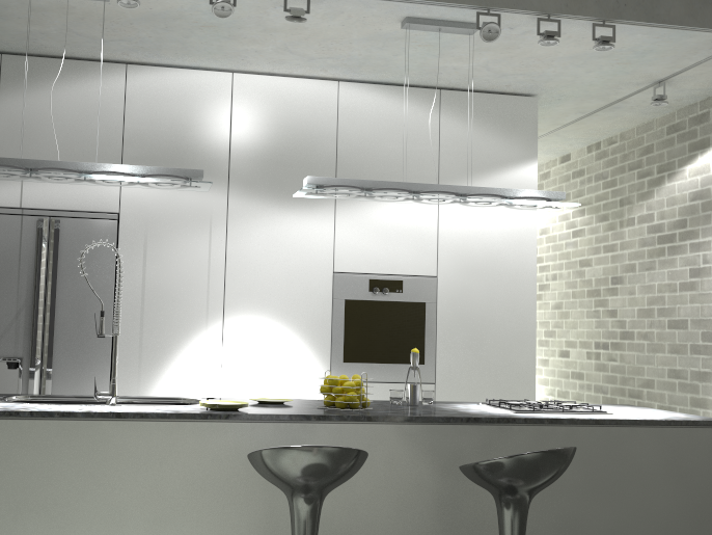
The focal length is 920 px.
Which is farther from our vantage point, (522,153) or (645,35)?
(522,153)

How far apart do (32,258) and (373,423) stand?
2.61 meters

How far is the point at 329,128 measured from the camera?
6.01 m

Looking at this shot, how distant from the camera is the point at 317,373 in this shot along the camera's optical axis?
5886 millimetres

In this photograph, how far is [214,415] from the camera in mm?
3847

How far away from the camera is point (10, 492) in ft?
11.9

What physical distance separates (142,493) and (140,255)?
2.21 metres

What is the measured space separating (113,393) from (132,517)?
1.91ft

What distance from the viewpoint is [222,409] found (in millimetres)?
3985

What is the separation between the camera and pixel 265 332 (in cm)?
582

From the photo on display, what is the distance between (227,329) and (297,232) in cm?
77

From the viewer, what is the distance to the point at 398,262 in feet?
19.9

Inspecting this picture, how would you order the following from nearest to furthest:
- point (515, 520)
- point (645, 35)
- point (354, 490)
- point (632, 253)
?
point (515, 520) < point (354, 490) < point (645, 35) < point (632, 253)

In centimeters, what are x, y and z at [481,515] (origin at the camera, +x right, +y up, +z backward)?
(55, -109, -409)

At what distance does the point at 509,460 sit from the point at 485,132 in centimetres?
327

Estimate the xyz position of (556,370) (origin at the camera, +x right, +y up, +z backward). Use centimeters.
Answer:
(180, -92, -841)

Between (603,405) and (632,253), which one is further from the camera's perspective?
(632,253)

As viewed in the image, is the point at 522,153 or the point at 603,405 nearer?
the point at 603,405

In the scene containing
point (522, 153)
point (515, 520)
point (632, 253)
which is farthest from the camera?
point (632, 253)

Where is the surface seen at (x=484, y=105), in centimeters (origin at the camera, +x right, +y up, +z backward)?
(87, 110, -627)

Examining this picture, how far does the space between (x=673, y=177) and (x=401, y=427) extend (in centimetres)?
366

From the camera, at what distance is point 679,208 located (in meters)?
6.64

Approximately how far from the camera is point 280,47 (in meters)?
5.40
